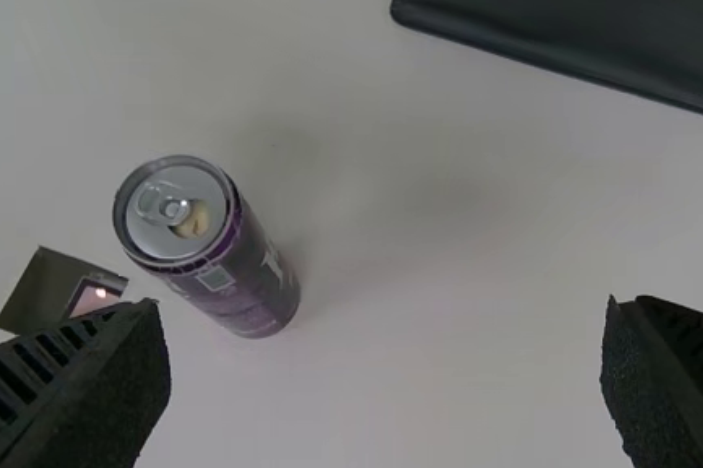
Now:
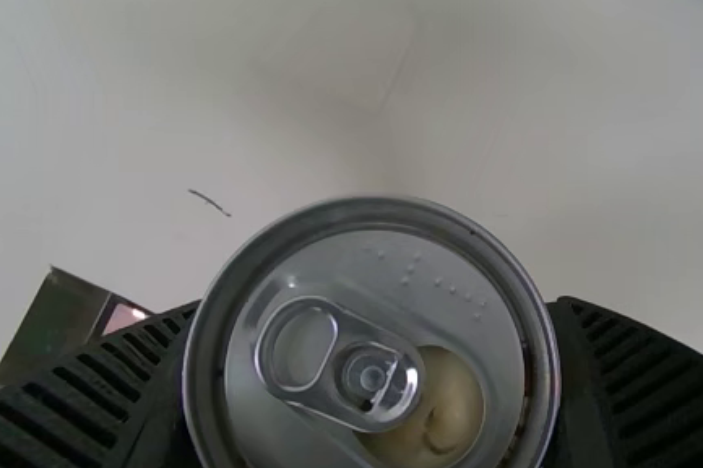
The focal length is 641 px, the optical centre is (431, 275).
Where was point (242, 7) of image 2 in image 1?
[165, 82]
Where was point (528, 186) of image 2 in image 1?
[353, 173]
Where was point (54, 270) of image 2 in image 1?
[41, 248]
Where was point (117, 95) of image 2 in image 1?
[85, 140]
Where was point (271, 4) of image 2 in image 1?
[184, 78]
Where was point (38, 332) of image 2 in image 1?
[28, 290]
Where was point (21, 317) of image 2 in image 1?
[18, 282]
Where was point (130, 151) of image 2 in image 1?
[92, 174]
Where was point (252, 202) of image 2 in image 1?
hidden
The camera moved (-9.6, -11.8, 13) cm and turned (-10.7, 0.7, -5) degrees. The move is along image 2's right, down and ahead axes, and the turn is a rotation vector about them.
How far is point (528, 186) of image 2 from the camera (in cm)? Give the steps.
Same point in image 1: (353, 173)
Lens distortion: small
With the camera's turn undone = (353, 173) rotated by (10.7, -0.7, 5) degrees = (356, 38)
Shift in x = 356 - 528 = -172 px
Pixels from centre = 356 - 431 = -75 px
Depth = (focal length * move right - pixels from centre * move ahead) / shift = (641 * (-9.6) - (-75) * 13) / (-172) = (-6153.6 - (-975)) / (-172) = -5178.6 / (-172) = 30.1 cm
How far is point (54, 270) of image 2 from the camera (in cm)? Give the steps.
Same point in image 1: (41, 248)
Lens distortion: small
With the camera's turn undone = (41, 248) rotated by (10.7, -0.7, 5) degrees = (27, 89)
Shift in y = 89 - 270 = -181 px
Pixels from centre = 89 - 275 = -186 px
Depth = (focal length * move down - pixels from centre * move ahead) / shift = (641 * (-11.8) - (-186) * 13) / (-181) = (-7563.8 - (-2418)) / (-181) = -5145.8 / (-181) = 28.4 cm
